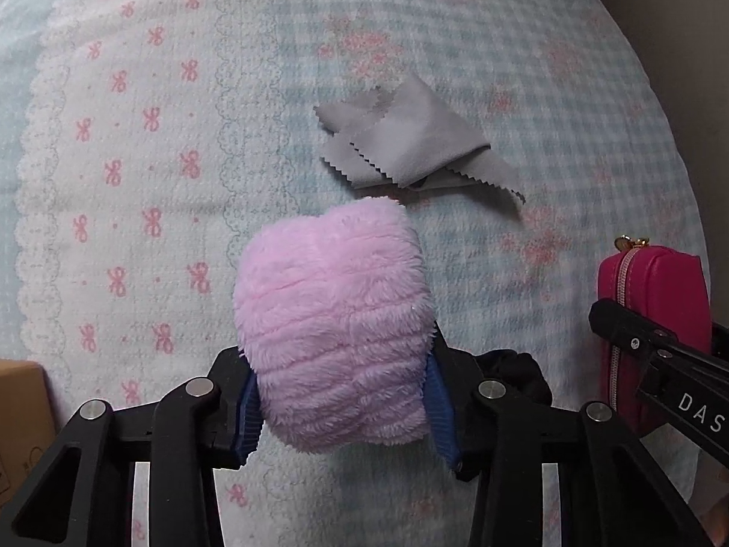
distance between the grey cloth at pixel (402, 138) and the fluffy pink scrunchie at pixel (332, 298) - 0.127 metres
the fluffy pink scrunchie breadth - 0.050 metres
depth reading for the fluffy pink scrunchie - 0.085 metres
range to the grey cloth at pixel (402, 138) - 0.191 metres
